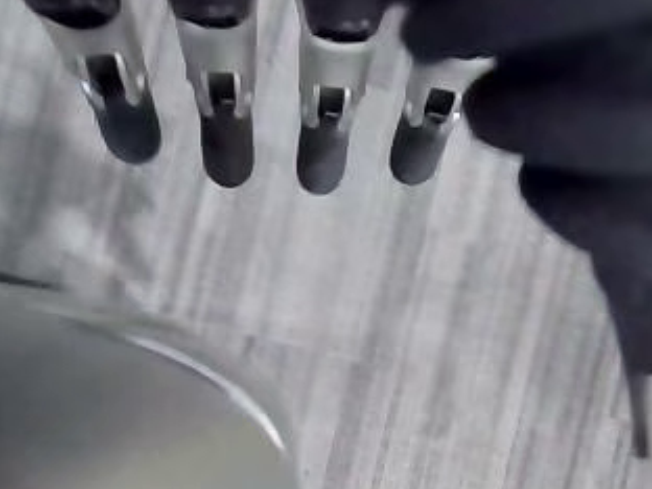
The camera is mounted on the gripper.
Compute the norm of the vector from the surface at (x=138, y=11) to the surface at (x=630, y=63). 558 millimetres.
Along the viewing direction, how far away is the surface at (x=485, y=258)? 683 millimetres.
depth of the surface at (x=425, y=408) 641 millimetres.
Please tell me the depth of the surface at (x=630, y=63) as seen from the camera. 97 millimetres.
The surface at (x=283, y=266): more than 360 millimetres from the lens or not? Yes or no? Yes.
